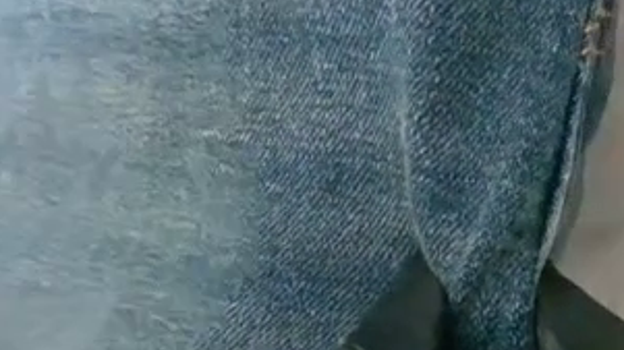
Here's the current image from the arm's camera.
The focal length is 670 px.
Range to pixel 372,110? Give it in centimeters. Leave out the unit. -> 10.2
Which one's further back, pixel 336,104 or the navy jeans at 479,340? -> pixel 336,104
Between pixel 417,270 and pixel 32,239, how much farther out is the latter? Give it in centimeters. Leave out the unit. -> 6.3
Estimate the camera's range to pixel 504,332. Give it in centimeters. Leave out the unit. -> 8.3
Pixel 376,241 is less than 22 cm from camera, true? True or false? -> True.
